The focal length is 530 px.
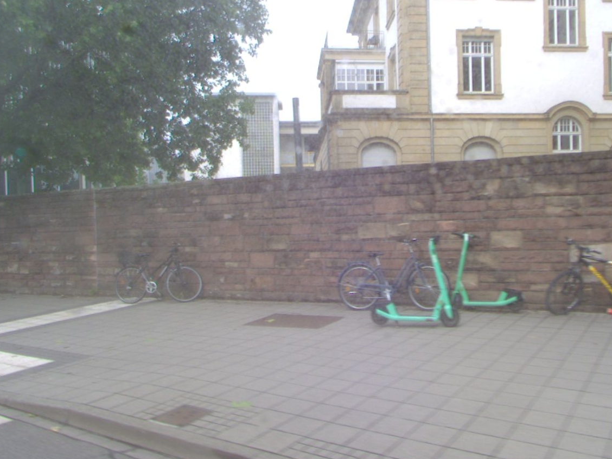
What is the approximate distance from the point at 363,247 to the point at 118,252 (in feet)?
18.5

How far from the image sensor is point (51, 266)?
41.7 feet

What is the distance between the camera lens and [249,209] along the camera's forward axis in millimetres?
10105

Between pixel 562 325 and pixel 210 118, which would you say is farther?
pixel 210 118

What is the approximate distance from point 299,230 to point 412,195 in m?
2.19

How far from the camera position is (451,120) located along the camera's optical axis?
2326 centimetres

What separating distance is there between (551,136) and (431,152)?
5.62m

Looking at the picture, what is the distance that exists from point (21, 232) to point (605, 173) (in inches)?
493

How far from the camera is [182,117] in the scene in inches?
811

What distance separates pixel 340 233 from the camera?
9.23 meters

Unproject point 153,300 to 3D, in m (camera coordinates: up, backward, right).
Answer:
(-1.35, -10.74, -2.98)

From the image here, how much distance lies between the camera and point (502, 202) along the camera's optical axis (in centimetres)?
795

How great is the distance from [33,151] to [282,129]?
3663cm

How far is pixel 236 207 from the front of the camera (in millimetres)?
10250

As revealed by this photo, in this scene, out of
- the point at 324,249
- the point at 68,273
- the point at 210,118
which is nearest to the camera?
the point at 324,249

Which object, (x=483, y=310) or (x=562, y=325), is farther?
(x=483, y=310)

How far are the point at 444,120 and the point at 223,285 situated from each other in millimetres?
16016

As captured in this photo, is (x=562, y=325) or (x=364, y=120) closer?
(x=562, y=325)

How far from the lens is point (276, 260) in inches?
387

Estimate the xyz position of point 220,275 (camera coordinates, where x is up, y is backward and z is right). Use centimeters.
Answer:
(-85, -1041, -163)

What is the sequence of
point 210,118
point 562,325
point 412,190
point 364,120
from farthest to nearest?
point 364,120
point 210,118
point 412,190
point 562,325

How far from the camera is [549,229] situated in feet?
25.1

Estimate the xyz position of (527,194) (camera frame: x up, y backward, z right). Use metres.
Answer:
(0.50, -7.78, 3.33)
